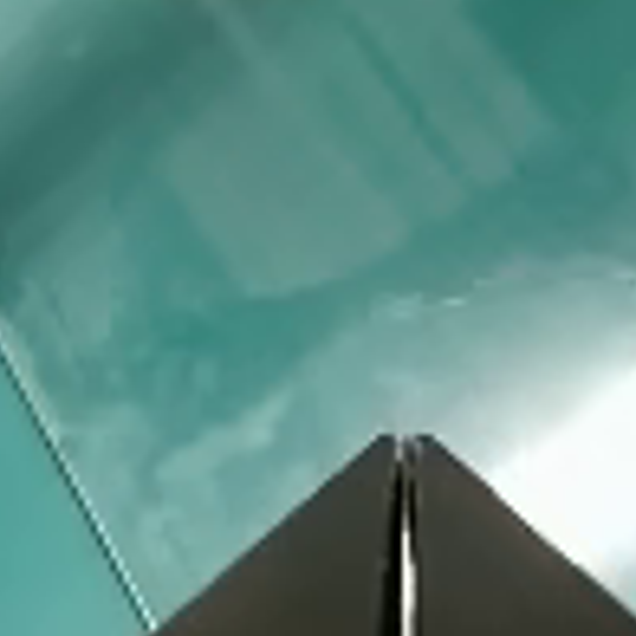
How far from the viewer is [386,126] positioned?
19.35 inches

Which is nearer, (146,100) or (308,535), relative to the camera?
(308,535)

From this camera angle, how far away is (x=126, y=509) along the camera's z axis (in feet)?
1.698

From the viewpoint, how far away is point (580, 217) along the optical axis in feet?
1.488

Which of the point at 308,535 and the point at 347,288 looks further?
the point at 347,288

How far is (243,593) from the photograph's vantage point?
0.126 metres

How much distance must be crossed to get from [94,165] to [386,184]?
12.2 cm

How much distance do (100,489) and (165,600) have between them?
47 millimetres

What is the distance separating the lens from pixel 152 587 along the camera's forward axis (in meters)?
0.507

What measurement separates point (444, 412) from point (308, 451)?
1.96 inches

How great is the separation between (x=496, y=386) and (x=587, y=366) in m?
0.030

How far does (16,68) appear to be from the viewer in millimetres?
575

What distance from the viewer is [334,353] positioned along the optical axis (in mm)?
488

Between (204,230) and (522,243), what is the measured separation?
0.390 ft

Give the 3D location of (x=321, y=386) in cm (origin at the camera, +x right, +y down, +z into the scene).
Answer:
(0.1, 2.2, 48.8)

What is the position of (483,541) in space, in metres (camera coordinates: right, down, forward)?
(0.015, 0.021, 0.138)

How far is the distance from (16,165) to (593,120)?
0.752 feet

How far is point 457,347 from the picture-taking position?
1.531 feet

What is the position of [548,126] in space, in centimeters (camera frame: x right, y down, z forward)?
(7.2, -6.0, 46.3)

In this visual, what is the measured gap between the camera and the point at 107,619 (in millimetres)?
514

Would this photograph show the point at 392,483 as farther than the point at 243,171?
No
